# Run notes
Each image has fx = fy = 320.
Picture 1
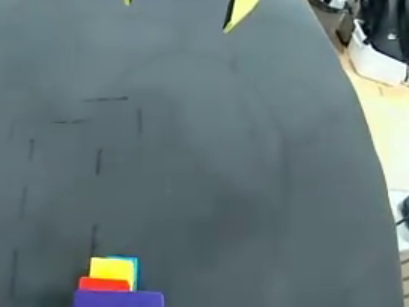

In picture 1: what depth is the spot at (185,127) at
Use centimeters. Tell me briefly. Close to 38.3 centimetres.
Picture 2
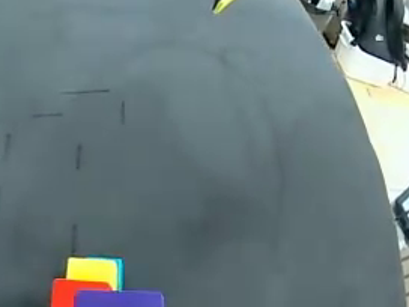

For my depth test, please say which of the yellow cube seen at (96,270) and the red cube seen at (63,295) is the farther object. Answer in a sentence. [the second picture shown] The more distant is the yellow cube.
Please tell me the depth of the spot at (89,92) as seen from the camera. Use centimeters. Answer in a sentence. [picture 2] The camera is 35.6 centimetres from the spot at (89,92).
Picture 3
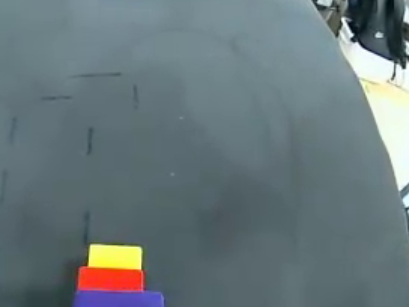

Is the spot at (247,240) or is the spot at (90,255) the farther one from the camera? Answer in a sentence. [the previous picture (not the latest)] My answer is the spot at (247,240).
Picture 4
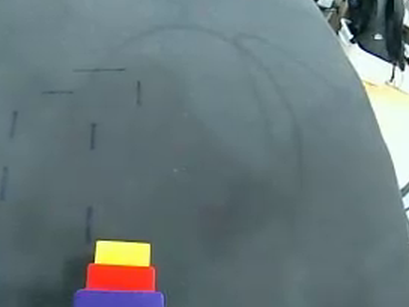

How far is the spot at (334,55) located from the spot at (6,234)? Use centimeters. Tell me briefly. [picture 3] roughly 51.8 centimetres
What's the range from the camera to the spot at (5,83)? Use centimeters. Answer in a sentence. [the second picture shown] I'd say 34.3 centimetres.
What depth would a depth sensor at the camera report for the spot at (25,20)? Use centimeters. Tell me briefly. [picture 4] Around 36.3 centimetres.
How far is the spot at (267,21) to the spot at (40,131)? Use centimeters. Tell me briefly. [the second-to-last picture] Roughly 37.8 centimetres.
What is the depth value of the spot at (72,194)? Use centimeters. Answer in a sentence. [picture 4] Its depth is about 25.9 centimetres.
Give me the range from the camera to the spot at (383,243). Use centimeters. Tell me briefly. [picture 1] 35.6 centimetres.
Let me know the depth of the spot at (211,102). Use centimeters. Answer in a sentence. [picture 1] The camera is 40.8 centimetres from the spot at (211,102).
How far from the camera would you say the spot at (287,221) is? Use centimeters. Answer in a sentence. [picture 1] Its depth is about 34.4 centimetres.
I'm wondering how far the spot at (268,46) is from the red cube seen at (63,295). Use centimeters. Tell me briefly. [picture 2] Just about 44.6 centimetres.
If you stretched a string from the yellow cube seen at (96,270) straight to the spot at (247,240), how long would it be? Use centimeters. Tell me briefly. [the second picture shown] About 16.6 centimetres, straight-line.
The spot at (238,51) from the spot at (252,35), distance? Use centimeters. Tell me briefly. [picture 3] About 5.2 centimetres, straight-line.
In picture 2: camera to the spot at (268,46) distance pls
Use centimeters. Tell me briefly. 47.0 centimetres.
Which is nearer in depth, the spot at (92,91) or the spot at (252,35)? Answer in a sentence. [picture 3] The spot at (92,91) is closer to the camera.
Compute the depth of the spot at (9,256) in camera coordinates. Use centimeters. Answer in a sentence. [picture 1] It's 26.7 centimetres away.
